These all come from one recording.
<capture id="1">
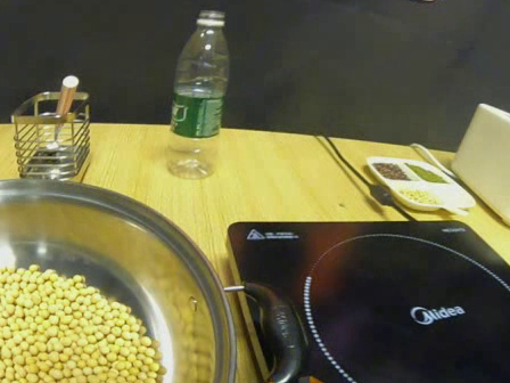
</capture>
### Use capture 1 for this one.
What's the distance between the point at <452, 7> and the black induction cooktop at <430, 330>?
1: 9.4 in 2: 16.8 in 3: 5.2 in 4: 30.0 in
4

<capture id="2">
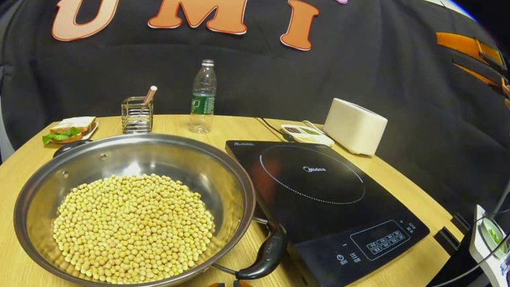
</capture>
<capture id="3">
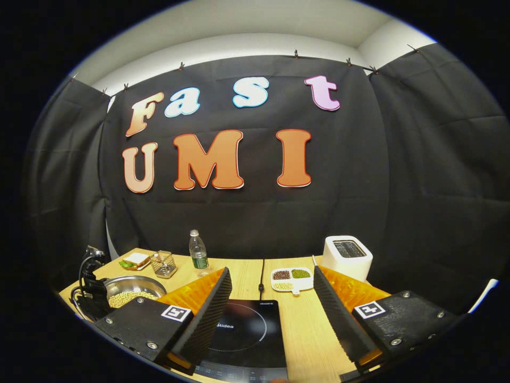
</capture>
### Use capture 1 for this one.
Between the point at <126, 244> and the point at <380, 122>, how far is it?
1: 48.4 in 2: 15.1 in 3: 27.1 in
3

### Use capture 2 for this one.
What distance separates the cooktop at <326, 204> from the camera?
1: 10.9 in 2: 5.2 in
1

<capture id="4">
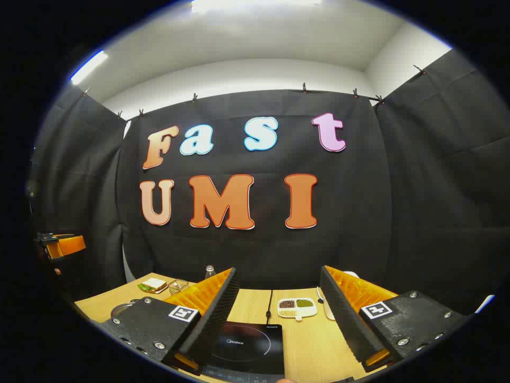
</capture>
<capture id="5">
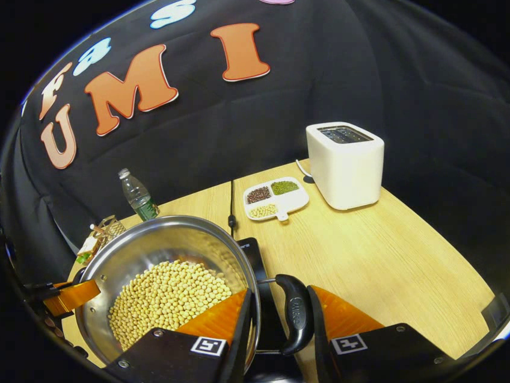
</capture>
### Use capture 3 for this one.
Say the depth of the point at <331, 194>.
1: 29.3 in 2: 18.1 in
1

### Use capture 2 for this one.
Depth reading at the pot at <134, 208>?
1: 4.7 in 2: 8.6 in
2

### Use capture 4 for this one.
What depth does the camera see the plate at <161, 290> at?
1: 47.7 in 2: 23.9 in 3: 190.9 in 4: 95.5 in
2

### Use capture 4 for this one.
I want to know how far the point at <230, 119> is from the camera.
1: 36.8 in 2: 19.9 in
1

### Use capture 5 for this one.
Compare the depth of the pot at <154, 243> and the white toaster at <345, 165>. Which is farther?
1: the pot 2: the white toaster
2

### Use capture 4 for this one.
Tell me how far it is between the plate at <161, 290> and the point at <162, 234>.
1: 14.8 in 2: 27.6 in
1

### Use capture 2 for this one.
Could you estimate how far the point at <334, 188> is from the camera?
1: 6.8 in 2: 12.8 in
2

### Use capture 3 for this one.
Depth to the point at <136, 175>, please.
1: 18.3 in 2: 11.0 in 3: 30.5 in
3

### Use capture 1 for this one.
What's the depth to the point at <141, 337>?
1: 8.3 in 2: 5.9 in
1

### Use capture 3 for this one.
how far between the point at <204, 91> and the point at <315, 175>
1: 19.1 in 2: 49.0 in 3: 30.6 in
3

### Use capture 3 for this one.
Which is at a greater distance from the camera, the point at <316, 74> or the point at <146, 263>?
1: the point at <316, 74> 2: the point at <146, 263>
1

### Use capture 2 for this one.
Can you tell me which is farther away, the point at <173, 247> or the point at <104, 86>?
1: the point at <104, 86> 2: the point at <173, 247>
1

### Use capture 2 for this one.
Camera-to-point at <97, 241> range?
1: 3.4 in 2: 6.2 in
2

